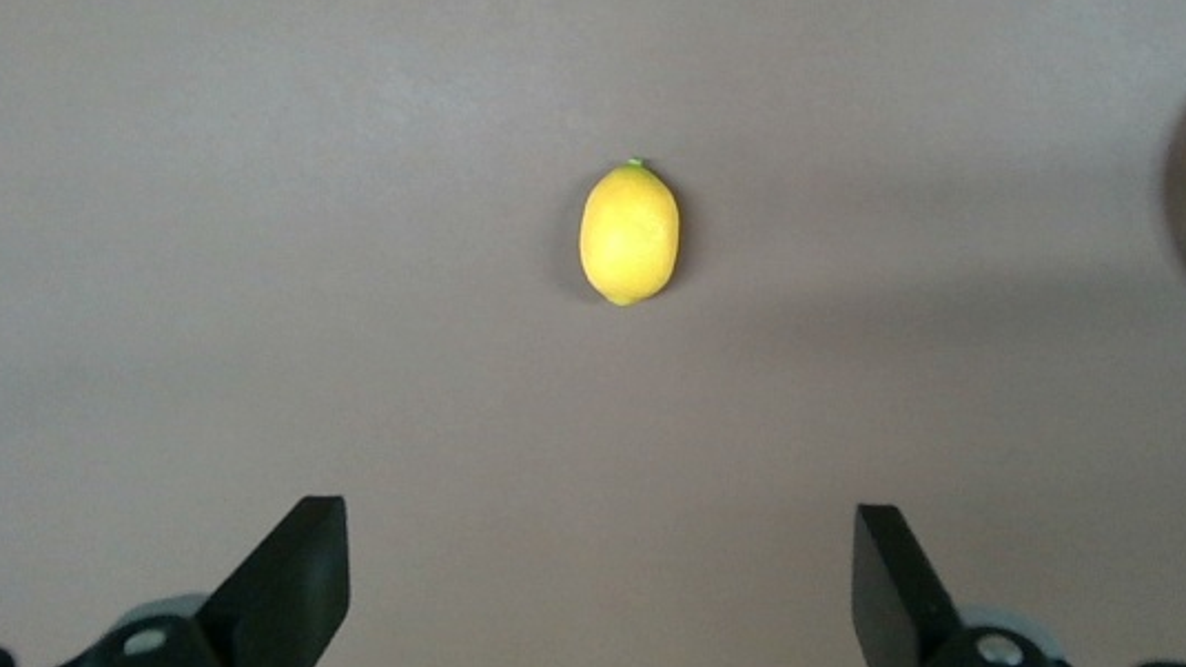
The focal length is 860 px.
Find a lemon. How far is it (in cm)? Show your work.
Location: (630, 233)
Edge pixels: (630, 160), (630, 304)
Span in pixels = 304 - 160 = 144 px
Real span ~ 9.1 cm
Depth = focal length * real span / span in pixels = 860 * 9.1 / 144 = 54.3 cm
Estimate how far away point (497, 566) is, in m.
0.604
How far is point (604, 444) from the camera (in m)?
0.594
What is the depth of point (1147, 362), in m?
0.580
